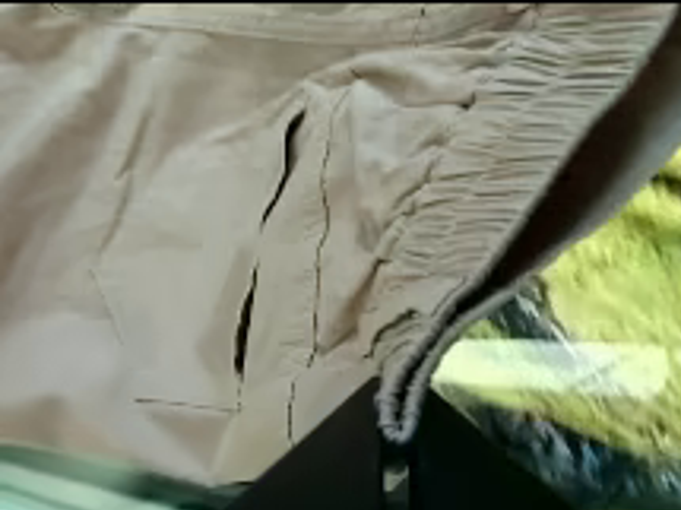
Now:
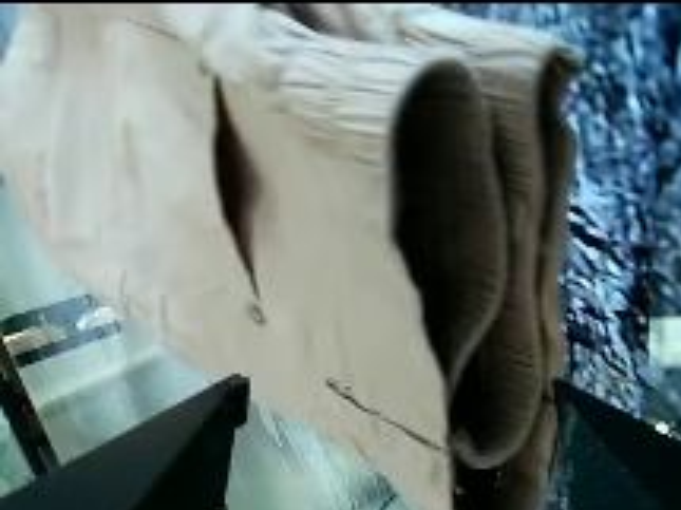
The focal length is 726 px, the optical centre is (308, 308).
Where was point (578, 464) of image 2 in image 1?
on the gripper
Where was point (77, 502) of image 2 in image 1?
on the gripper
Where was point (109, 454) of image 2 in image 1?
on the gripper
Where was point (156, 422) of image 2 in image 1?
on the gripper
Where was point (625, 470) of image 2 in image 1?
on the gripper
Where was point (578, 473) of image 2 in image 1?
on the gripper
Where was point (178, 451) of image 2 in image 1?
on the gripper
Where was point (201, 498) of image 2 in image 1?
on the gripper
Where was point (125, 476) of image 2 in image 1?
on the gripper
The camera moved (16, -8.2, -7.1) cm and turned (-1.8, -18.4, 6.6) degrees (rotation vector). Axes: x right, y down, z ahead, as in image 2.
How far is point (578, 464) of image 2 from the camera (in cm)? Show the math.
In image 1: it moves with the camera, so can't triangulate
Estimated depth ≈ 14.7 cm
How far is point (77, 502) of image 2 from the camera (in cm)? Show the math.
In image 1: it moves with the camera, so can't triangulate
Estimated depth ≈ 10.7 cm
